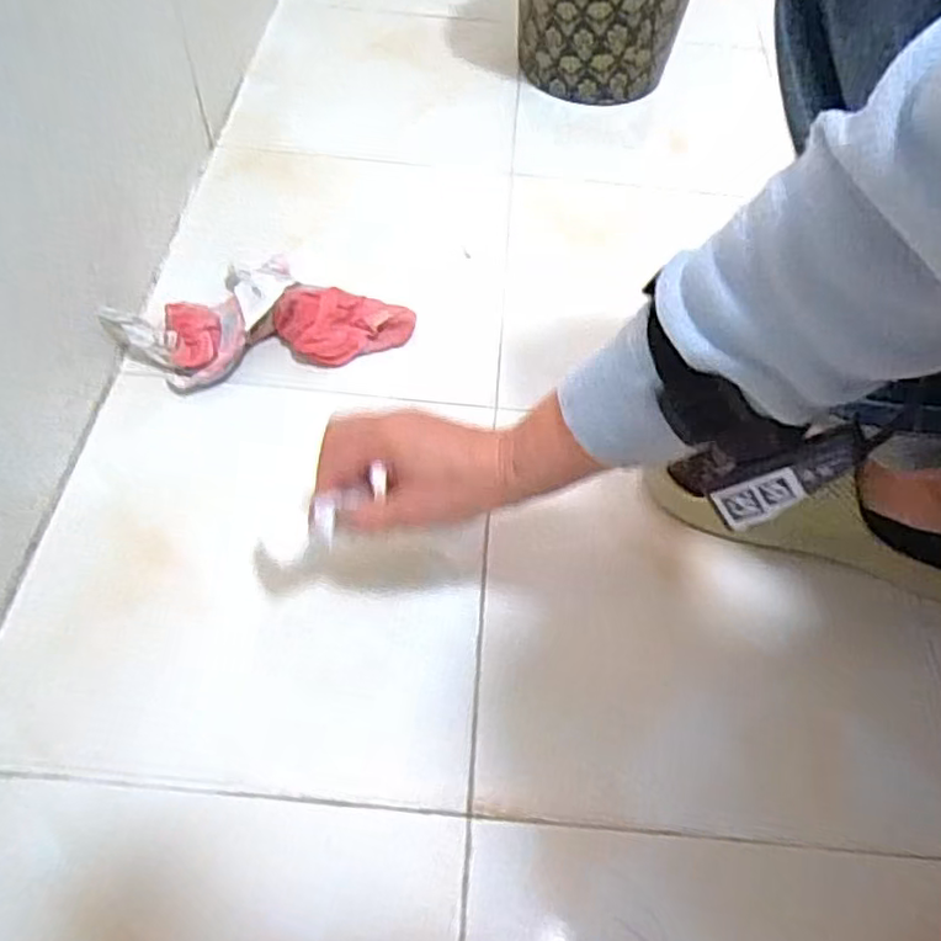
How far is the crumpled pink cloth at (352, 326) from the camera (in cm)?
59.9
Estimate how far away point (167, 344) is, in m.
0.556
